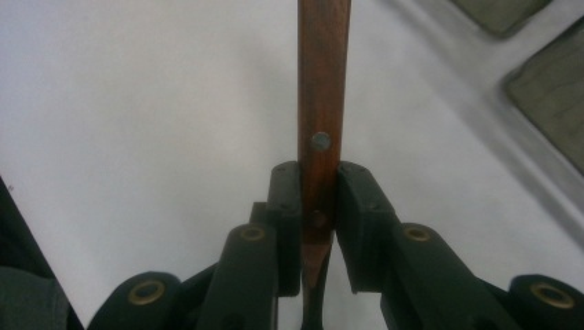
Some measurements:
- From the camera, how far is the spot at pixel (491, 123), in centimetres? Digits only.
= 14.9
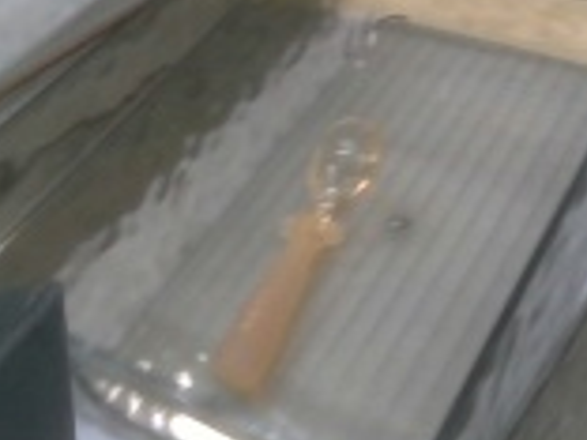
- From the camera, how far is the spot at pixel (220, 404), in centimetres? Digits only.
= 28.9
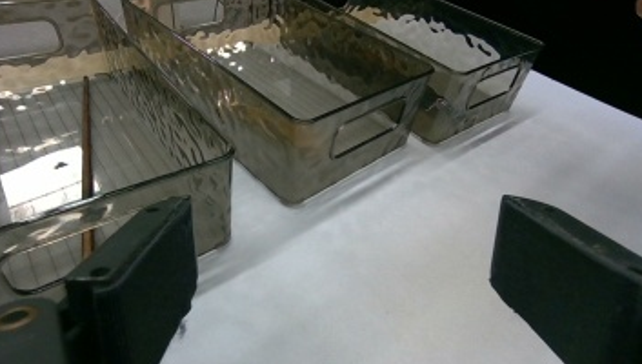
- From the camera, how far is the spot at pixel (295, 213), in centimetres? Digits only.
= 28.9
